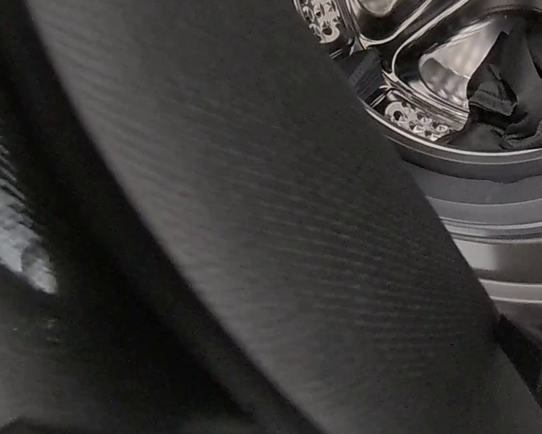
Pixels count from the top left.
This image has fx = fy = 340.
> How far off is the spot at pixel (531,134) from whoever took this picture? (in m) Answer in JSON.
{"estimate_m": 0.208}
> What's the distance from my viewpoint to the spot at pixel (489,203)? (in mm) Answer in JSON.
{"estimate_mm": 200}
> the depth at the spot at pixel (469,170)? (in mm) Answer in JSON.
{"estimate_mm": 238}
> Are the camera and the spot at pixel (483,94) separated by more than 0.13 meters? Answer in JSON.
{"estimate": true}
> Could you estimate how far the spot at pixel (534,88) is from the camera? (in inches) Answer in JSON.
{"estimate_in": 7.6}
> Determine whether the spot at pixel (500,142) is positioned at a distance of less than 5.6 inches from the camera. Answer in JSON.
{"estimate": false}
